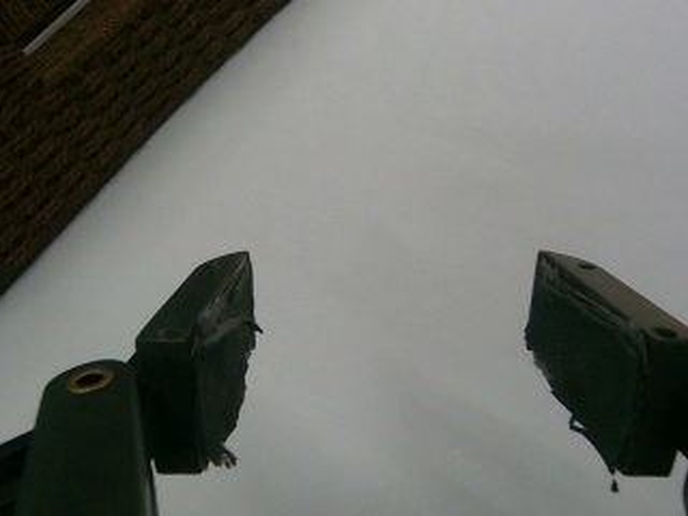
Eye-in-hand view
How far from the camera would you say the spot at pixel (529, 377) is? About 16.9 centimetres from the camera.
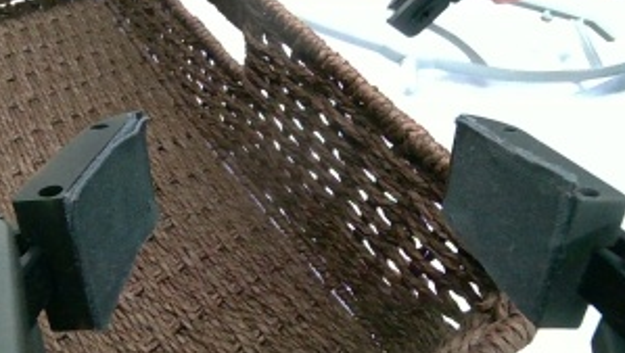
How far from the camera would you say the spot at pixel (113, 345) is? About 19.8 centimetres from the camera.
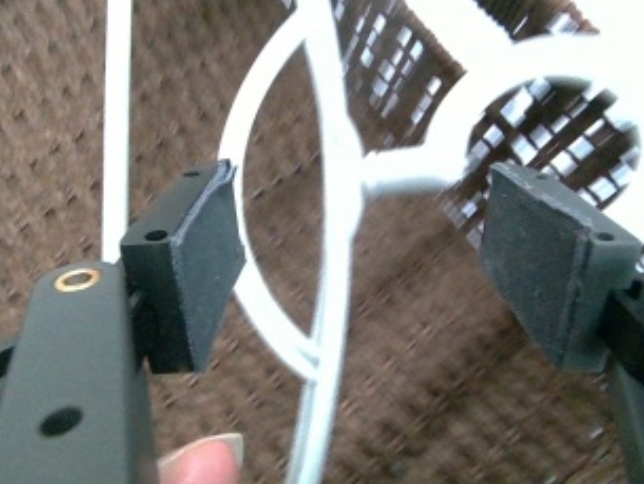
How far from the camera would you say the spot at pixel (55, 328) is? About 6.6 centimetres from the camera.
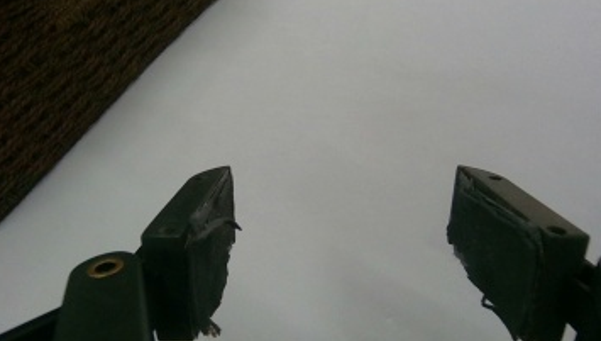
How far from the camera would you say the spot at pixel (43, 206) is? About 27.3 centimetres from the camera.
